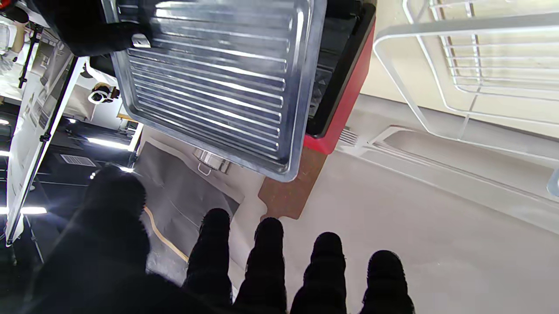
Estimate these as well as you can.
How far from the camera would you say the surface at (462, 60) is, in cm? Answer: 35.4 cm.
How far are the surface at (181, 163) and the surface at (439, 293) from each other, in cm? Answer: Estimated: 88.1 cm.
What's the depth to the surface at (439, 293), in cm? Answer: Approximately 49.5 cm.
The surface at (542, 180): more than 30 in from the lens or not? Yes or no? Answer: No
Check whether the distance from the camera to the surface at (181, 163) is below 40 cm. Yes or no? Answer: No
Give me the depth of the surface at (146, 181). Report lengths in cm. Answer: Estimated at 107.2 cm.
